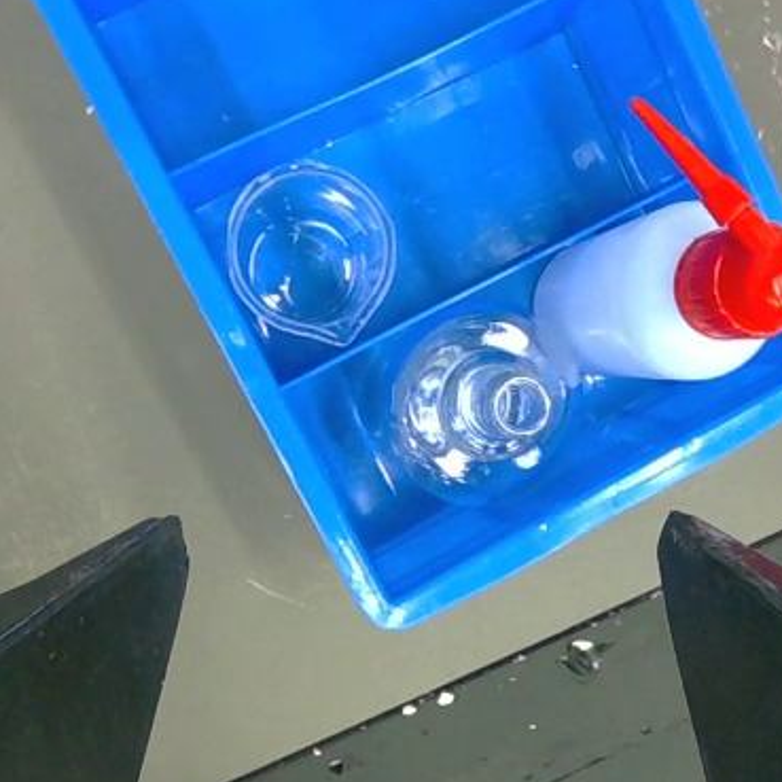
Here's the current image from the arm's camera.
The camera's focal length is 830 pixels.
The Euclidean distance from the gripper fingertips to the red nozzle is 5.3 in.
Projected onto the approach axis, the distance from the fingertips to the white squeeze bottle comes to 4.5 in.
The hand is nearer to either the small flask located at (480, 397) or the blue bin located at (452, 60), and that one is the small flask.
